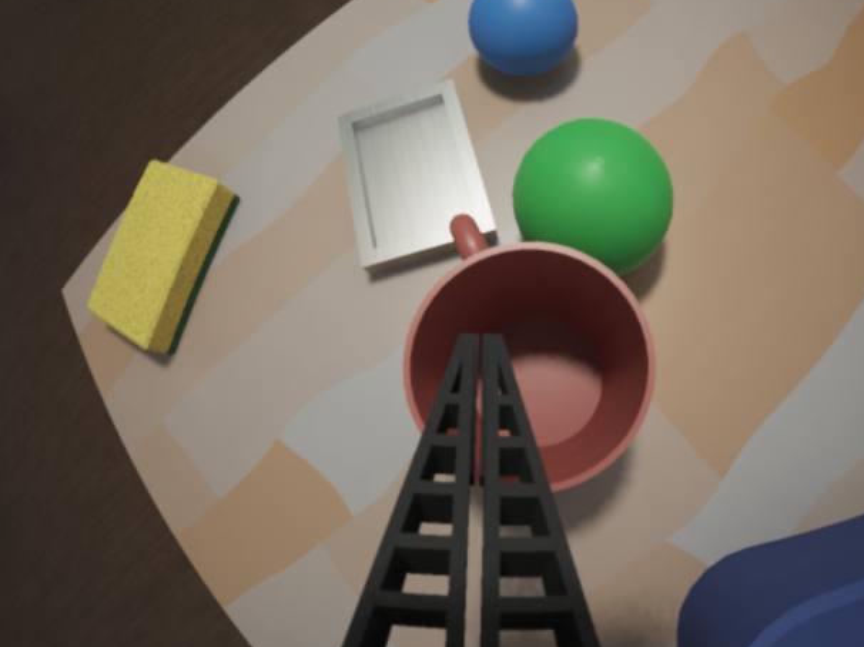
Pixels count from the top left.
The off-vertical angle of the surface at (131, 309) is 90 deg.
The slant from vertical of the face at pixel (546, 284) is 3 deg.
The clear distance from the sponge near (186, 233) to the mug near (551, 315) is 14.5 centimetres.
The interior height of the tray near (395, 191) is 0.8 centimetres.
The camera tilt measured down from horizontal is 73 deg.
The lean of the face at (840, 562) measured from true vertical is 0 deg.
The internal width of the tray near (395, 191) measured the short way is 4.9 centimetres.
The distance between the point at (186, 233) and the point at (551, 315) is 19.2 centimetres.
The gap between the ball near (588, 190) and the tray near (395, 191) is 1.3 centimetres.
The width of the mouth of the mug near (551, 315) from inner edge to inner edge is 6.8 centimetres.
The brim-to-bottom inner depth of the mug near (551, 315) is 7.9 centimetres.
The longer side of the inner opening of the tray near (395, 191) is 7.4 centimetres.
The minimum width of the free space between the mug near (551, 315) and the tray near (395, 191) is 1.7 centimetres.
